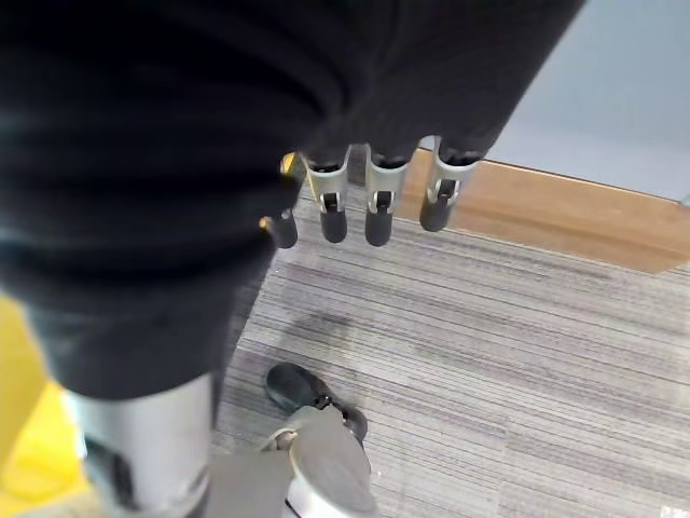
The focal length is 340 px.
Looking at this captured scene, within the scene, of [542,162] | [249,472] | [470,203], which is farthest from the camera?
[470,203]

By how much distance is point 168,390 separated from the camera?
62 mm

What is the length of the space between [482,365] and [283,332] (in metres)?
0.333

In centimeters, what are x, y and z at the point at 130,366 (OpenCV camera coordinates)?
(-3.3, 1.5, 5.6)

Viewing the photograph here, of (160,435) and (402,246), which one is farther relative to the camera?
(402,246)

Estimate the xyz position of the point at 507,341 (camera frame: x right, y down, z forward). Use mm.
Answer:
(297, 107, 566)

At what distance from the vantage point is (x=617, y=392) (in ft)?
1.760

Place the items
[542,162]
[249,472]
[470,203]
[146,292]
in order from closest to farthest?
1. [146,292]
2. [249,472]
3. [542,162]
4. [470,203]

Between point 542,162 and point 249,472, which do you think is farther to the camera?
point 542,162

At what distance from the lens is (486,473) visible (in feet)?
1.635

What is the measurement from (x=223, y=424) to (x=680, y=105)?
0.691 metres

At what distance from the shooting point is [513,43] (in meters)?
0.065

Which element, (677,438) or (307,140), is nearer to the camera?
(307,140)

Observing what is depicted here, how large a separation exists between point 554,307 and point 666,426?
0.235 metres

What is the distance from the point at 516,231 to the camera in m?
0.600

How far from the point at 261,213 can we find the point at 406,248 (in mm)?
586

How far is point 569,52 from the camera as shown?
321 mm

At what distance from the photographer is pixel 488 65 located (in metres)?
0.070

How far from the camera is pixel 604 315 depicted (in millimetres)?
580

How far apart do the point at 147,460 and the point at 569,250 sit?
2.368ft

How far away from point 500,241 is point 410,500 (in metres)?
0.460

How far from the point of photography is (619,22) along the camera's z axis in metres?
0.284

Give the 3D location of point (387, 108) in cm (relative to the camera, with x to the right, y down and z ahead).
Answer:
(1.4, -4.1, 8.3)
